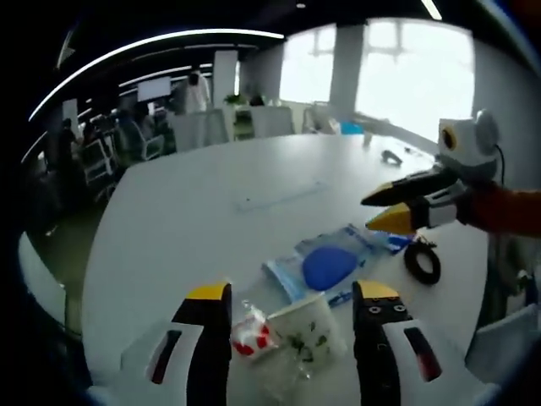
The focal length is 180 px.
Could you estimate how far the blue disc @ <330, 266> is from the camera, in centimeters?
29.1 centimeters.
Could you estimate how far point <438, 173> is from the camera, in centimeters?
15.9 centimeters.
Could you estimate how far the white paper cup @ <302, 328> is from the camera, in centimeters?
15.2 centimeters.
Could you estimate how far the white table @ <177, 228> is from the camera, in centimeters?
34.7 centimeters.
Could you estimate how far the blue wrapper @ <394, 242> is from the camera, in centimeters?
34.5 centimeters.
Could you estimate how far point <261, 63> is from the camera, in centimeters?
385.6 centimeters.
